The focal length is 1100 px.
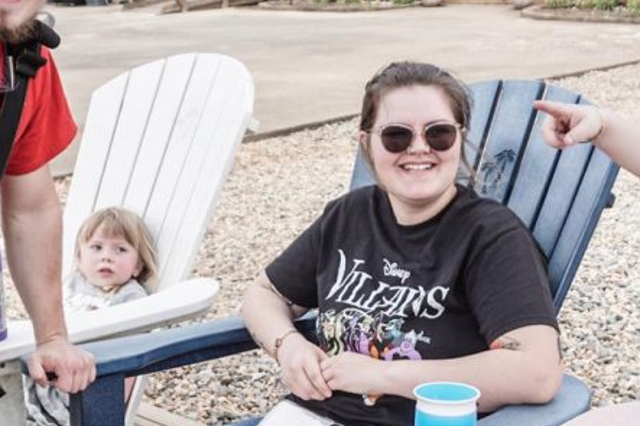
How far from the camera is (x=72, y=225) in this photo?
3.45 m

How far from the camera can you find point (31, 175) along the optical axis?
6.87 ft

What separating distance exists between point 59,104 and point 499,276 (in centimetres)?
88

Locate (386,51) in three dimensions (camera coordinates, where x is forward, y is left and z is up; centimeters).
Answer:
(1223, -72, 177)

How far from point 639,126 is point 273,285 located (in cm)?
96

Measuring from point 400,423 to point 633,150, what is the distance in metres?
0.70

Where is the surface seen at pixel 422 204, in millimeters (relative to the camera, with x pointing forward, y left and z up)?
(2202, -203, 17)

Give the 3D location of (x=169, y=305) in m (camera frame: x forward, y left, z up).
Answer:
(2.55, 0.35, -0.22)

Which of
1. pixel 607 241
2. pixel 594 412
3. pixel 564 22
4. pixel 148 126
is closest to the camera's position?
pixel 594 412

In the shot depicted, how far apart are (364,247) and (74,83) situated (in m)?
8.53

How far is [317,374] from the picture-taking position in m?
2.13

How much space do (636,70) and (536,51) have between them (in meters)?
1.57

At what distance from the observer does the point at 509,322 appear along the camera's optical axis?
2.01 m

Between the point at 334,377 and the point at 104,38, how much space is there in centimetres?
1314

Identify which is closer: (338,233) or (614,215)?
(338,233)

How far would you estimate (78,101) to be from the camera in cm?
919

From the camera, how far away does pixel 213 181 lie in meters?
3.09

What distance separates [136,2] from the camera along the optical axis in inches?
782

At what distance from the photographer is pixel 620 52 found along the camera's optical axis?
38.5 ft

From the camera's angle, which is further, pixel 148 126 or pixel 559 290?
pixel 148 126

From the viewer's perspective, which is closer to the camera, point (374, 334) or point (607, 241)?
point (374, 334)

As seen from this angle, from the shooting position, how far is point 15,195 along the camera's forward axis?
2.11 meters

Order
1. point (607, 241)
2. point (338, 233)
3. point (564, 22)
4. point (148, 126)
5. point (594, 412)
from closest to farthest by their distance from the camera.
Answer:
point (594, 412) < point (338, 233) < point (148, 126) < point (607, 241) < point (564, 22)
